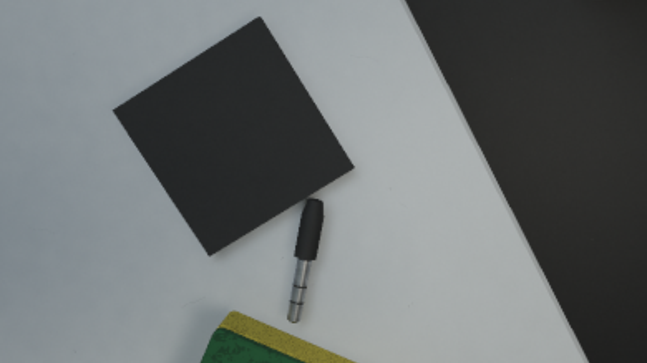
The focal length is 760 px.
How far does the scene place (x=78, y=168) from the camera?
35.0 centimetres

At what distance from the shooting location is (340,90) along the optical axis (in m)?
0.33

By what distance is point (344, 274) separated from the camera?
0.34m

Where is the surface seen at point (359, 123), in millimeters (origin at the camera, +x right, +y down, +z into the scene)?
(16, -25, 334)

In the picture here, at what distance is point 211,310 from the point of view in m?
0.35

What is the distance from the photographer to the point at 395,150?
1.094ft

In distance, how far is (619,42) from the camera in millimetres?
901

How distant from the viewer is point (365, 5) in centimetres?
32.7

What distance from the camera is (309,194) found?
33.4cm
